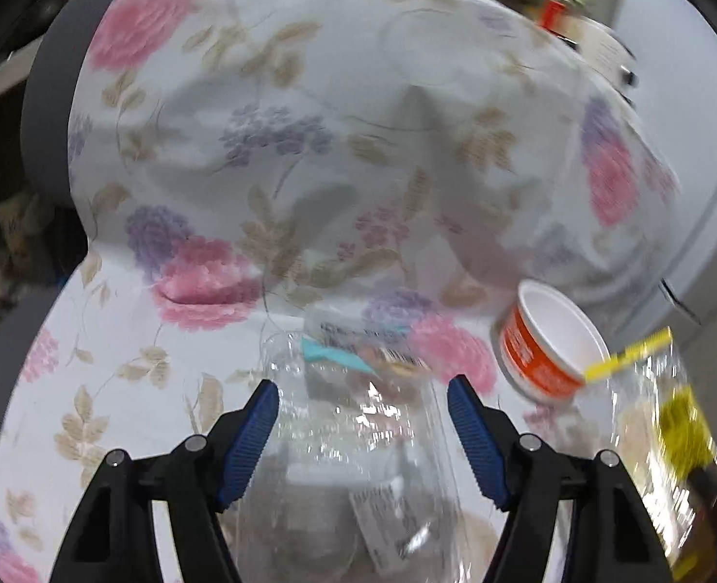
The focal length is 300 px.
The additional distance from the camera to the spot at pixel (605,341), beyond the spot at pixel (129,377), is 8 in.
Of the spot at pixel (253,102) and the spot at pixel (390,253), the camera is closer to the spot at pixel (253,102).
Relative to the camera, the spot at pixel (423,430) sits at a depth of 8 in.
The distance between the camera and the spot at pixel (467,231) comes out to 10 in.
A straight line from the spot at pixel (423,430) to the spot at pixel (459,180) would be 8 in long.
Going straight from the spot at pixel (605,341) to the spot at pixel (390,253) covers 17 in.
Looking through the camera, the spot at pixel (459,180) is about 9 in away.
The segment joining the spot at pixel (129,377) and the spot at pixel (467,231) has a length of 12 in.
